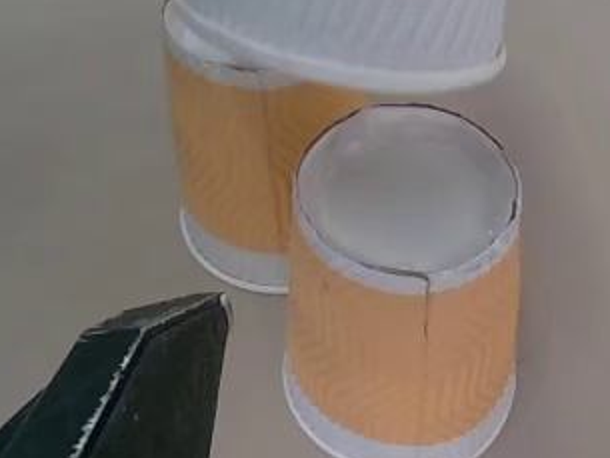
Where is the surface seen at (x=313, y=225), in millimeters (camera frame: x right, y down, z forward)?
(2, -1, 174)

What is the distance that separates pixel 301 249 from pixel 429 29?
0.190 ft

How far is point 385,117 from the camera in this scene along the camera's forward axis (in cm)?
18.3

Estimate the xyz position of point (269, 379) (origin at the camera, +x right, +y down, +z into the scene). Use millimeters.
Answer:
(-10, 43, 231)

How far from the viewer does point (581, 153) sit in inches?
11.32

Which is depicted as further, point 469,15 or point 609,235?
point 609,235

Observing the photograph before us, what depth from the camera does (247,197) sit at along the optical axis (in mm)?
237

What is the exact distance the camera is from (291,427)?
0.220 metres

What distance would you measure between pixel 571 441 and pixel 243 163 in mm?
121

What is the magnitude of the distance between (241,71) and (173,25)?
0.021 m

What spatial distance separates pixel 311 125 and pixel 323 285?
57 millimetres

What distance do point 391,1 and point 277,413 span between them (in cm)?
12.1

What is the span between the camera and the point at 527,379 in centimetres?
22.5

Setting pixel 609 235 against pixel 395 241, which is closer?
pixel 395 241

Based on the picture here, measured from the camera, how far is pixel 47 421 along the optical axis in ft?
0.219

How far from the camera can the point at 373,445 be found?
0.679 ft

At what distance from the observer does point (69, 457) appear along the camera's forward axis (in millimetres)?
63

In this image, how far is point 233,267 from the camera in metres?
0.255

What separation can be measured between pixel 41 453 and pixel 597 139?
0.269 m

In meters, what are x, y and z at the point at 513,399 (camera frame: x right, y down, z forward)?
(0.060, 0.049, 0.221)
